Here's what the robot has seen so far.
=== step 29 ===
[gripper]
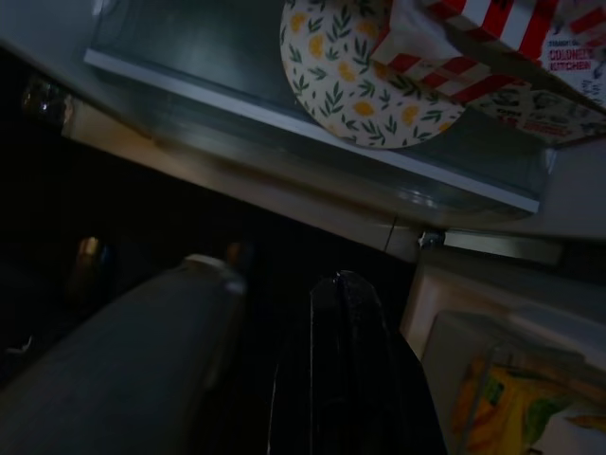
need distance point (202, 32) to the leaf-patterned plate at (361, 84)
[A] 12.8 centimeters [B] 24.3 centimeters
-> A
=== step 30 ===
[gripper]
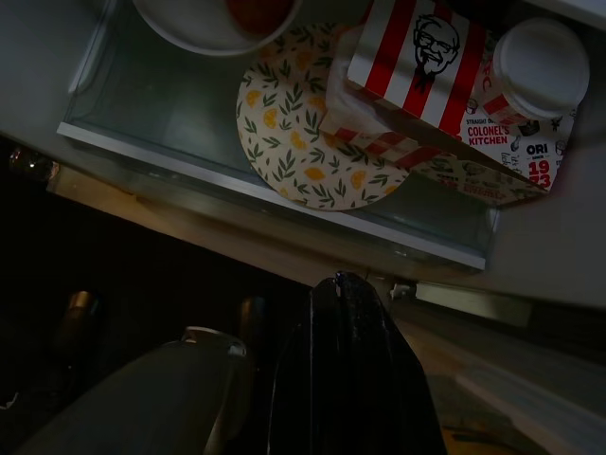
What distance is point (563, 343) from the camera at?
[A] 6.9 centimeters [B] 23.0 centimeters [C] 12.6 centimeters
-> B
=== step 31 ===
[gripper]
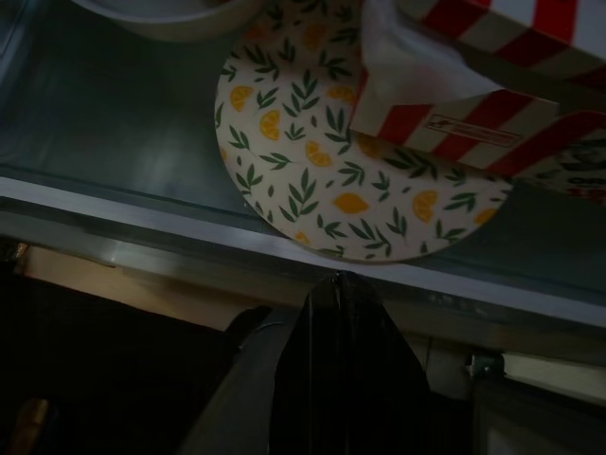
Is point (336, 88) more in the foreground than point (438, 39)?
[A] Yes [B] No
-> B
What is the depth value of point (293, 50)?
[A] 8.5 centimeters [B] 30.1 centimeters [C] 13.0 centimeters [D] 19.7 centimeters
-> D
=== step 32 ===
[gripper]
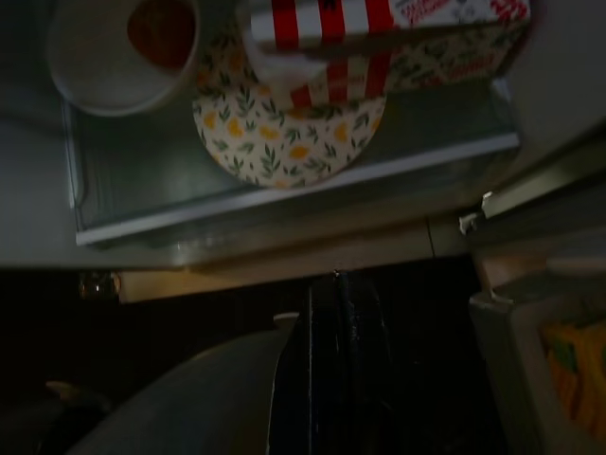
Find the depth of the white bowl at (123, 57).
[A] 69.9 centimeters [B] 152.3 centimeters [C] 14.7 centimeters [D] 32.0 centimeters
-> D
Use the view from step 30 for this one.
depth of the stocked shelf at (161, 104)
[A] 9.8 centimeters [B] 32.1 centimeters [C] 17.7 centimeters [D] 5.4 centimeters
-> B
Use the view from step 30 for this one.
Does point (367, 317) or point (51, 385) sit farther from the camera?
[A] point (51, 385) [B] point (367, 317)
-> A
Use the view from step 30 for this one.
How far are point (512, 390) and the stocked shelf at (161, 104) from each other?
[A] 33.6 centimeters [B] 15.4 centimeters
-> A
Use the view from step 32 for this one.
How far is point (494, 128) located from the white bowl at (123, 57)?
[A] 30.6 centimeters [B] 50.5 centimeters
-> A
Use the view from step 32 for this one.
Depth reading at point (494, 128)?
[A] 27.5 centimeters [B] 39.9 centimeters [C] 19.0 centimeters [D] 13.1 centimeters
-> A
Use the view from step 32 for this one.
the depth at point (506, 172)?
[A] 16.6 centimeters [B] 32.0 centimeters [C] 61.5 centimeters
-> B
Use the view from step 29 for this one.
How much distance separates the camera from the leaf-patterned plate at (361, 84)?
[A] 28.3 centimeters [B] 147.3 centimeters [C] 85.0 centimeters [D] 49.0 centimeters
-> A
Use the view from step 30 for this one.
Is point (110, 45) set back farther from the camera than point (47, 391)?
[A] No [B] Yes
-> A
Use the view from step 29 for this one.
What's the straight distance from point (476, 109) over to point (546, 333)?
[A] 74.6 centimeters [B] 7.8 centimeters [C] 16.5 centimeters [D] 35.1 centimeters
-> C
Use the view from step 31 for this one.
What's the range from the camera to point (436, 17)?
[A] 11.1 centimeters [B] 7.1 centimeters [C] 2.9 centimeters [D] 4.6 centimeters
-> A
